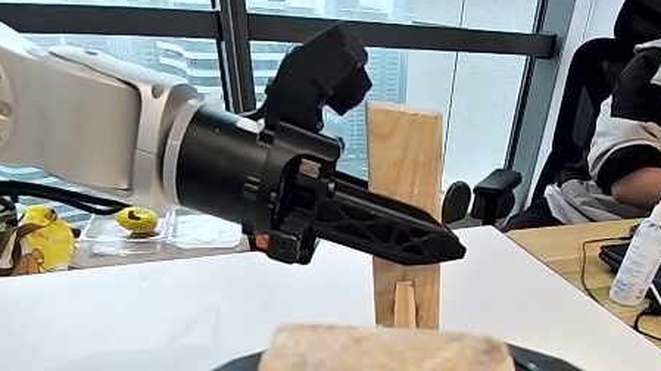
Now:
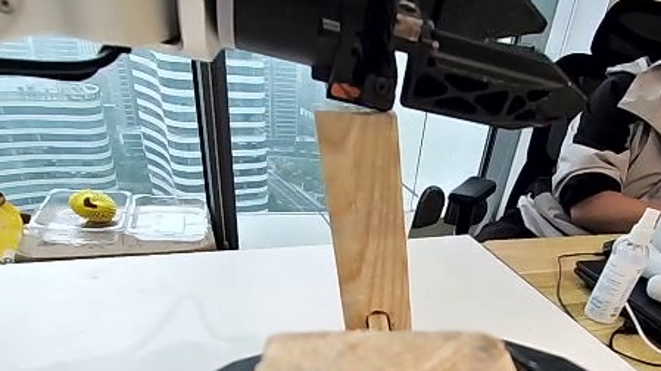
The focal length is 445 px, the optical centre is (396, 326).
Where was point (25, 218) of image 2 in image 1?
[76, 232]
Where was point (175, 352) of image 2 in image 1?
[217, 345]
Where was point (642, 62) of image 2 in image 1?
out of view
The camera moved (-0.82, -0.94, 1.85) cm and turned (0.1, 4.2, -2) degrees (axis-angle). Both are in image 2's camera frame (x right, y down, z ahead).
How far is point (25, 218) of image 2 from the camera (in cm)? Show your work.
Match in image 1: (76, 232)
Lens distortion: small
With the camera's turn undone = (76, 232) rotated by (-0.1, -4.2, 2) degrees = (28, 215)
Disparity in x = 28 - 25 = 3 px, too small to triangulate
Depth ≈ 127.5 cm
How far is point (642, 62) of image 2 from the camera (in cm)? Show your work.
Match in image 1: out of view, so can't triangulate
Depth ≈ 92.6 cm
